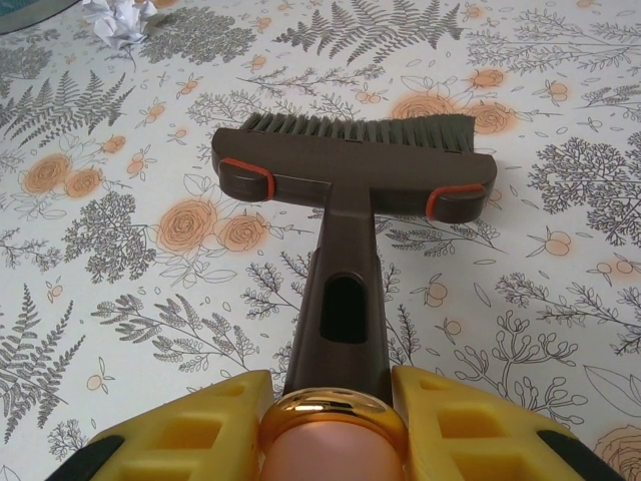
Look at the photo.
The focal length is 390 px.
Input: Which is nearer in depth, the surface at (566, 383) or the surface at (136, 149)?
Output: the surface at (566, 383)
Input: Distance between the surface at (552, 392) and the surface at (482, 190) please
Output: 9.3 cm
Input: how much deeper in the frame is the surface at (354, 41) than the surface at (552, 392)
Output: 15.2 cm
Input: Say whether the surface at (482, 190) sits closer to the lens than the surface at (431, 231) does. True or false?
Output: true
